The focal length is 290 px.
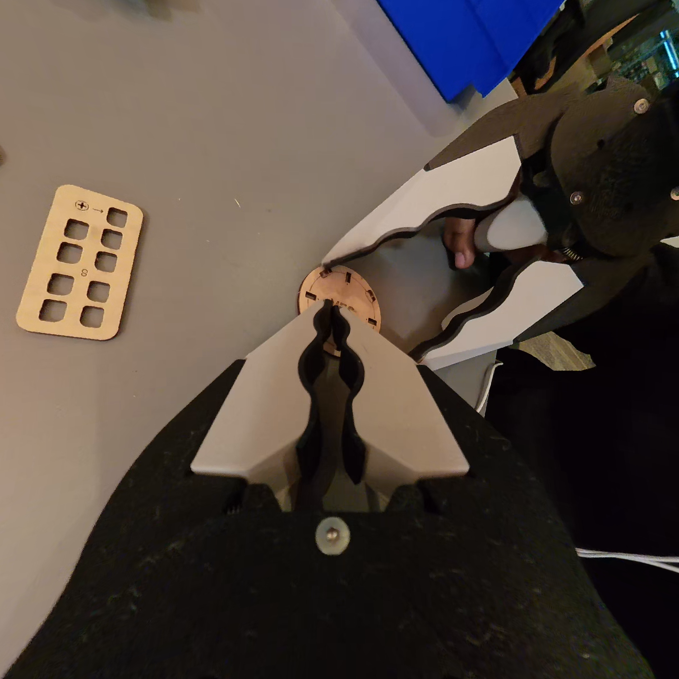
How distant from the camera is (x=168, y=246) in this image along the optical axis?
0.118 m

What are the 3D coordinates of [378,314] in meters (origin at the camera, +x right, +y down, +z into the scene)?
(0.023, -0.014, 0.172)

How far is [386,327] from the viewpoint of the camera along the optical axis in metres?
0.178

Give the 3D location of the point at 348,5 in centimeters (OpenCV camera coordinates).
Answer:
(0.7, -26.1, 22.6)

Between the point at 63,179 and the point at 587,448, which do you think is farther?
the point at 587,448

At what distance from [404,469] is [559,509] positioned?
0.170 meters

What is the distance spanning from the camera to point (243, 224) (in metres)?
0.139

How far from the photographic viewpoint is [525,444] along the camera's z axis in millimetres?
196

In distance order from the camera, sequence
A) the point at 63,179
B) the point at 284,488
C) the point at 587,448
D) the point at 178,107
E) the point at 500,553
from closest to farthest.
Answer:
the point at 500,553 < the point at 284,488 < the point at 63,179 < the point at 178,107 < the point at 587,448

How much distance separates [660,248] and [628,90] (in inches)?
7.28

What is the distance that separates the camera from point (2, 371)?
0.281 feet

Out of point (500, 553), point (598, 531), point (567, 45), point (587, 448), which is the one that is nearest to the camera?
point (500, 553)

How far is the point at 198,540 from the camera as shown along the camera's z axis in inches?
1.94

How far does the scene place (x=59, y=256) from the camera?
99 millimetres

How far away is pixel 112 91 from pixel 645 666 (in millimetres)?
216

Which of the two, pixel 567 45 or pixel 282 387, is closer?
pixel 282 387

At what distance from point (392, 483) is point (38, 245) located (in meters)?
0.131

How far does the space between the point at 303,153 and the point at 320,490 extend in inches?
7.21

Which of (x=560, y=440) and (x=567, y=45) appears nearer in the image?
(x=560, y=440)

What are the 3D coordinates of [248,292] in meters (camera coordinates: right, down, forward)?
(-0.042, -0.022, 0.134)

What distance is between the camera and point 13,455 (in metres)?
0.083

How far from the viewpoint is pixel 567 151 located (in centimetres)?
12.5
